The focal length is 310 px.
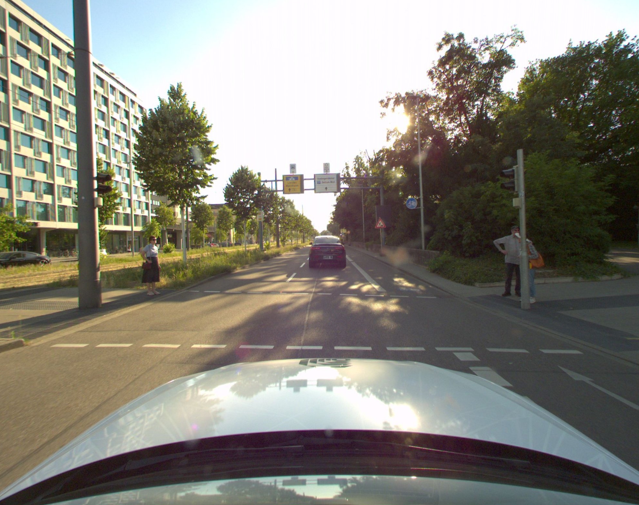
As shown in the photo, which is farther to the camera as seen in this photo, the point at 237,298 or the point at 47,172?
the point at 47,172

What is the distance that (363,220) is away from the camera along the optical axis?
44104 mm

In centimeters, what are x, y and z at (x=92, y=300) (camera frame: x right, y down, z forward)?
(-516, 107, 723)

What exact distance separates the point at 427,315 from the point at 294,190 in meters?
22.7

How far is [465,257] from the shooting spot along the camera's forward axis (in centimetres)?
1301

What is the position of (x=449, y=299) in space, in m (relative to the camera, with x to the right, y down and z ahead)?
(3.41, 1.20, 8.28)

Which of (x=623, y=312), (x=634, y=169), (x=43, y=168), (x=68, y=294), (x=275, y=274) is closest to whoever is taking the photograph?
(x=623, y=312)

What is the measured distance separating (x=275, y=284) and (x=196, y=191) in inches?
237

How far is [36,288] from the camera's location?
10559 mm

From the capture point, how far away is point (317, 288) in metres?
10.2

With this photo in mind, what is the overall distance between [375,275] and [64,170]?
2054 inches

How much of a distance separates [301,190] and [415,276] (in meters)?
19.4

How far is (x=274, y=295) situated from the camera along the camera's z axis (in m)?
8.91

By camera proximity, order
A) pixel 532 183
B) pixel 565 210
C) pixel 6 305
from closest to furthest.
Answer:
pixel 6 305, pixel 565 210, pixel 532 183

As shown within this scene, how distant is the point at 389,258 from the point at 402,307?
51.1ft

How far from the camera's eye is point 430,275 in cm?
1227

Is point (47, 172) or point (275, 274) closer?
point (275, 274)

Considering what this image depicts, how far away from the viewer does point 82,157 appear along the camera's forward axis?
709 centimetres

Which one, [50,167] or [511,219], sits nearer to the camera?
[511,219]

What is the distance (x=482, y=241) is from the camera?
38.9 ft

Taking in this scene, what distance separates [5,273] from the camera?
1611cm

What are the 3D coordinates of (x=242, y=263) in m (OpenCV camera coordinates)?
(-4.37, 0.60, 17.94)

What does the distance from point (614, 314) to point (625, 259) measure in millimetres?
12998
